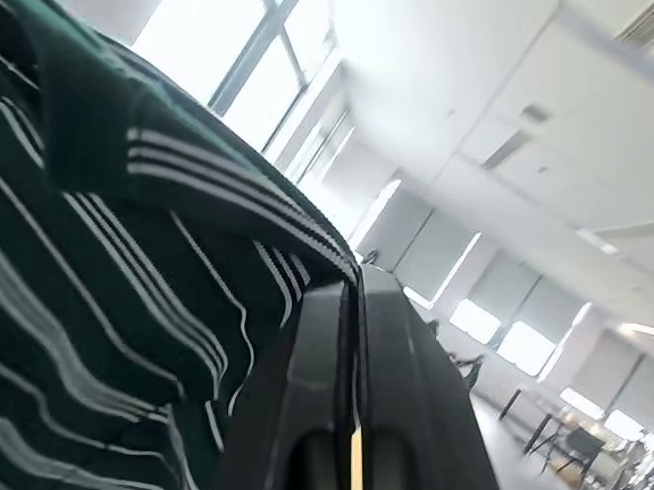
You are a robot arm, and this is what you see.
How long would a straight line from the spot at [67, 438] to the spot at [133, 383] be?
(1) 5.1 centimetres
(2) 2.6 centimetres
1
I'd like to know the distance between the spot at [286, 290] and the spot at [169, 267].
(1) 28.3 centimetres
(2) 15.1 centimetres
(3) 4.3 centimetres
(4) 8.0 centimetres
3
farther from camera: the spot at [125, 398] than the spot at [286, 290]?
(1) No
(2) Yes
2
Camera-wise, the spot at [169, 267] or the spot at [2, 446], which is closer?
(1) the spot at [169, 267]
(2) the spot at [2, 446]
1
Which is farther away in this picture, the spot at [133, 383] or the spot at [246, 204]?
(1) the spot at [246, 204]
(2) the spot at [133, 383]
2
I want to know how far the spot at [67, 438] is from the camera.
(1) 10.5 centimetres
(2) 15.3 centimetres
2
